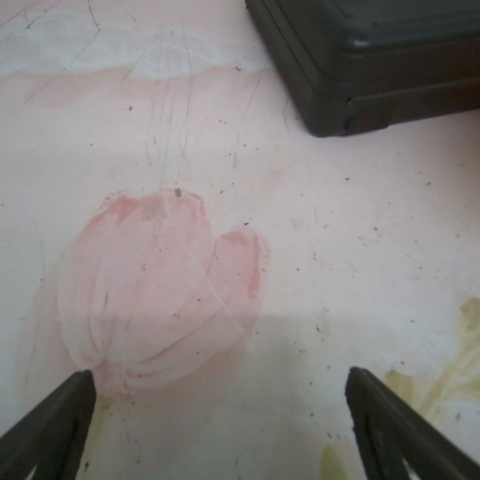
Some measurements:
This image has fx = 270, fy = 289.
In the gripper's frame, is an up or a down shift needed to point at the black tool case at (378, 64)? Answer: It's up in the gripper's frame.
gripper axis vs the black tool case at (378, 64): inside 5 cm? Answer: no
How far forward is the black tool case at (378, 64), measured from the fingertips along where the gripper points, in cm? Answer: Estimated 10.3 cm.
